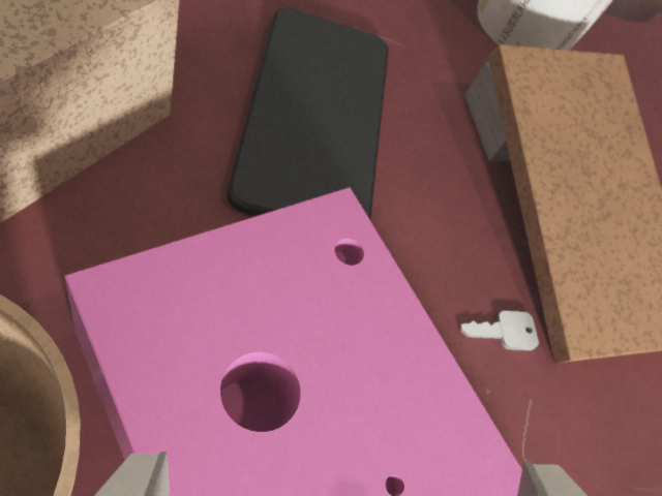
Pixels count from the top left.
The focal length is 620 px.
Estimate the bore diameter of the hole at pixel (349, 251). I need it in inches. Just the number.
0.5
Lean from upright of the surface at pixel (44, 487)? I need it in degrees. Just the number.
90
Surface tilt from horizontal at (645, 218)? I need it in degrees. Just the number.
13
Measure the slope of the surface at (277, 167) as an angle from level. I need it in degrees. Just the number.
0
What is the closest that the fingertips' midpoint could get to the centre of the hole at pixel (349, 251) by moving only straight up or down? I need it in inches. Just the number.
3.6
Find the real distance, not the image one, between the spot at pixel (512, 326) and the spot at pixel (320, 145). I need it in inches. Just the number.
5.1
